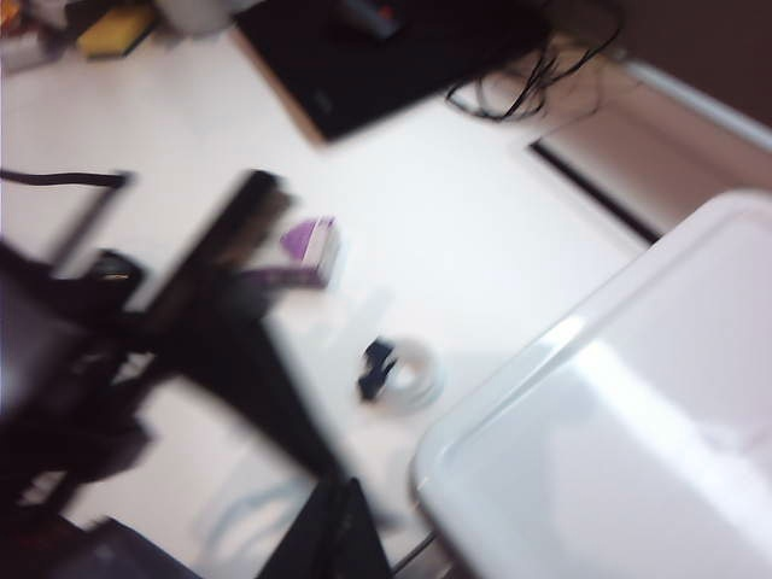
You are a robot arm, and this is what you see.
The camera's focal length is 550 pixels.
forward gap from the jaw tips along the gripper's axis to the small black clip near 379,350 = 9.1 inches
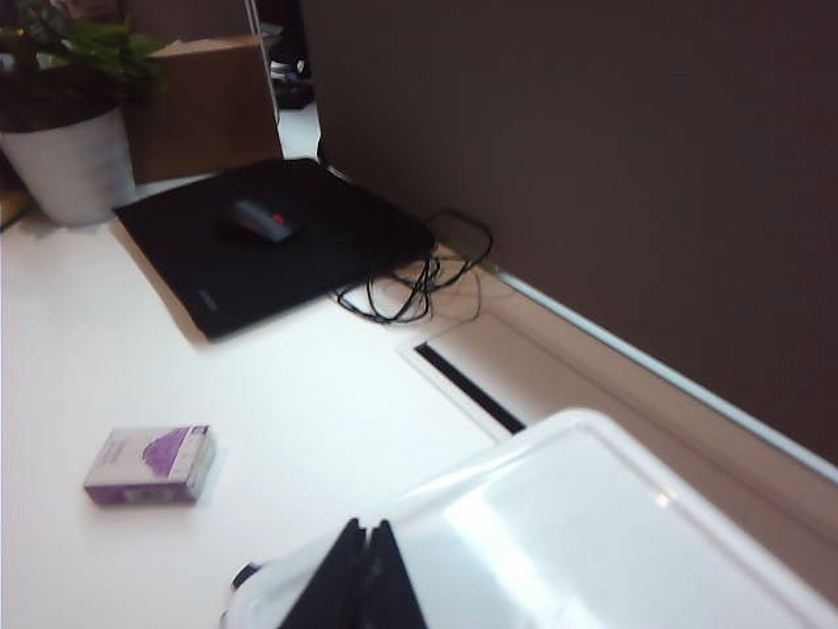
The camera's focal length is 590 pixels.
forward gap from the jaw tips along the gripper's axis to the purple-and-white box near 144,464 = 9.4 inches
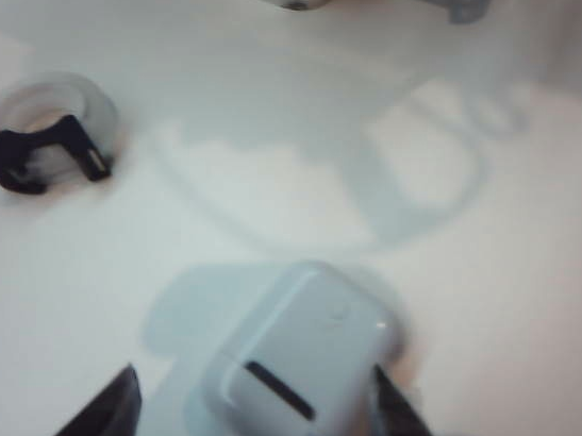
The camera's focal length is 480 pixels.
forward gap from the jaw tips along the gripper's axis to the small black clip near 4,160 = 3.6 inches
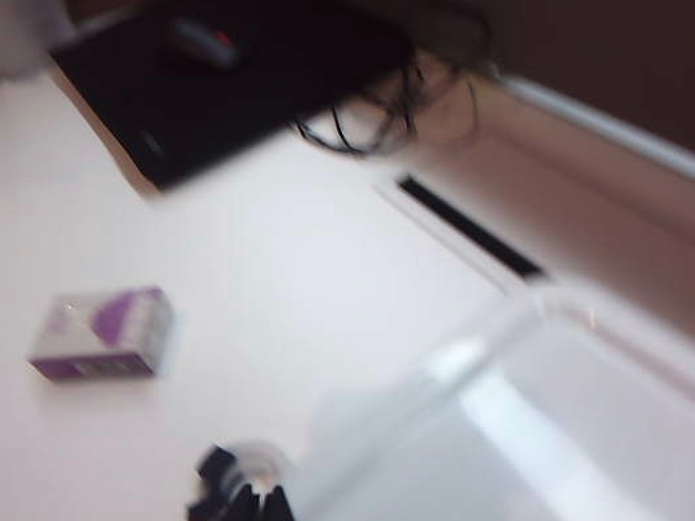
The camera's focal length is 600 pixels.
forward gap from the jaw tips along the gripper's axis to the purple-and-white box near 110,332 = 9.2 inches
